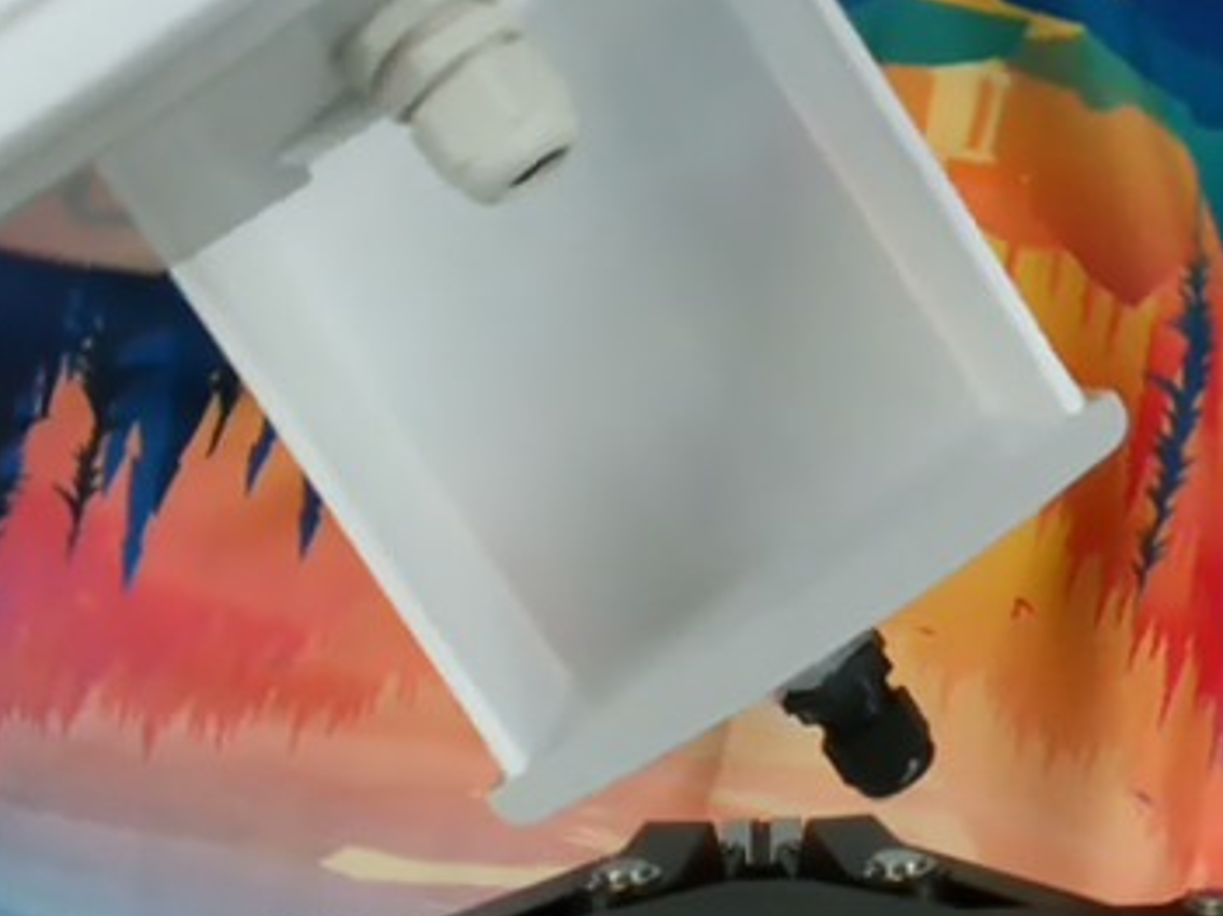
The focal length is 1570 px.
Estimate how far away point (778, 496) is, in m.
0.44
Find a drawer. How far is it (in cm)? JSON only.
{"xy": [639, 350], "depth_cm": 43.2}
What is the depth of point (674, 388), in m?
0.43
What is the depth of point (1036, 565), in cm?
44.3
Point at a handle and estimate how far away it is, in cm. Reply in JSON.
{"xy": [862, 726], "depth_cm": 36.7}
